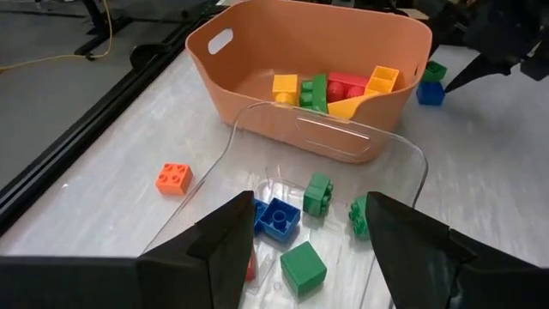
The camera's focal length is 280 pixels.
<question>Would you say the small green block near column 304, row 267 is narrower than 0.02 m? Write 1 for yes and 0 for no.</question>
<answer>0</answer>
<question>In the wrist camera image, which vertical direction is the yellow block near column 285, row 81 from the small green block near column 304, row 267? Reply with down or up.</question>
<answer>up</answer>
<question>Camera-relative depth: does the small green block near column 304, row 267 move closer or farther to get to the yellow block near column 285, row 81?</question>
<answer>farther</answer>
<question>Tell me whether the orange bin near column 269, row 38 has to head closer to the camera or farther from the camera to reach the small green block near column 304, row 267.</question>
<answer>closer</answer>
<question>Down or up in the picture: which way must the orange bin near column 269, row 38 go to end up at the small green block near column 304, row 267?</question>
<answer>down</answer>
